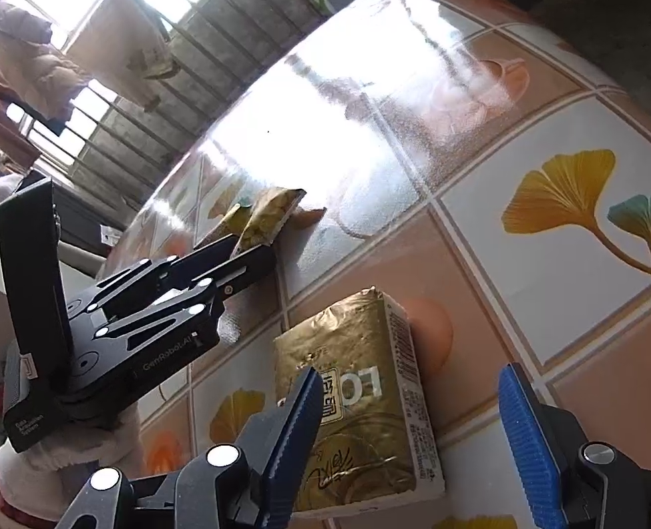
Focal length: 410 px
the surface at column 107, row 158 camera distance	227 cm
the gold tissue pack near column 356, row 385 distance from lens	13 cm
straight-line distance the gold tissue pack near column 356, row 385 to the surface at column 107, row 158	266 cm
